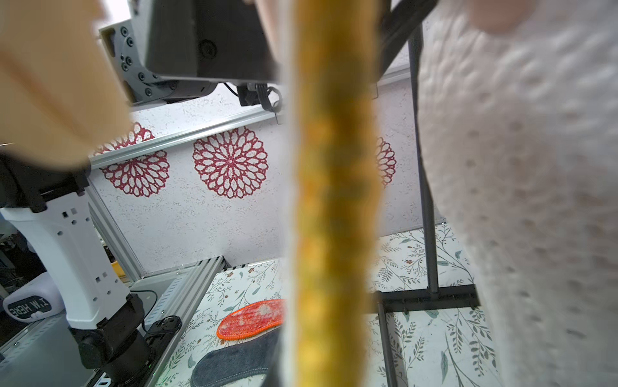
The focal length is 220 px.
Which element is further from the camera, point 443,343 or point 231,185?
point 231,185

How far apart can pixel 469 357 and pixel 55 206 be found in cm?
62.9

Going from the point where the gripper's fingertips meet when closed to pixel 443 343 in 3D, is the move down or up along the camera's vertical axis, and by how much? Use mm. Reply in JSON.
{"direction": "down", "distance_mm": 165}

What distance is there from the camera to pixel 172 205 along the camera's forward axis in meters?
0.659

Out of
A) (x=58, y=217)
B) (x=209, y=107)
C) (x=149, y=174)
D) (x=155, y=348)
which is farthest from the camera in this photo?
(x=149, y=174)

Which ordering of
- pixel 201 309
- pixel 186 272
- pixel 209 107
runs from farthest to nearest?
pixel 186 272
pixel 209 107
pixel 201 309

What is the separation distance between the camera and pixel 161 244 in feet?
2.322

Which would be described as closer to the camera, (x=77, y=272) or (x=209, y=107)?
(x=77, y=272)

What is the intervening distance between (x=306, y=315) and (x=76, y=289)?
0.471 metres

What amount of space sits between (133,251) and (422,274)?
33.84 inches

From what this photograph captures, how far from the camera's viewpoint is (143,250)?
717 mm

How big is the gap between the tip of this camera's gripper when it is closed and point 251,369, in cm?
36.2

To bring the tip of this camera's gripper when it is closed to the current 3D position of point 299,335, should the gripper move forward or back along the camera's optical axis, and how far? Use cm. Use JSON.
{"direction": "back", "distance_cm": 4.7}

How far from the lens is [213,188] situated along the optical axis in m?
0.638

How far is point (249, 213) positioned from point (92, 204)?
18.24 inches

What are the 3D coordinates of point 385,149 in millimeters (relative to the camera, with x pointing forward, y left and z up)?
(592, -217, 103)

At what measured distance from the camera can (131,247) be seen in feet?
2.336

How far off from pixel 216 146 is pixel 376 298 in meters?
0.520

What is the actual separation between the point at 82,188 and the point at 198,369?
34.6 cm

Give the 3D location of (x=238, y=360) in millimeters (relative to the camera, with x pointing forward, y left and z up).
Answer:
(377, 119, -279)

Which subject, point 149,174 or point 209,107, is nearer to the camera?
point 209,107

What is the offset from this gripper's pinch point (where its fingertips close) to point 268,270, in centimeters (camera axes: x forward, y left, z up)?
(49.4, 10.5, -15.4)

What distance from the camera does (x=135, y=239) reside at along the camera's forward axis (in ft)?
2.306

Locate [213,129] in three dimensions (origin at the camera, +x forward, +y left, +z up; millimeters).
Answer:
(565, 243, 147)

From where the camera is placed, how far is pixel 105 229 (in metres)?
0.665

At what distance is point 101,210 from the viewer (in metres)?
0.656

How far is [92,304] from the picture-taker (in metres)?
0.342
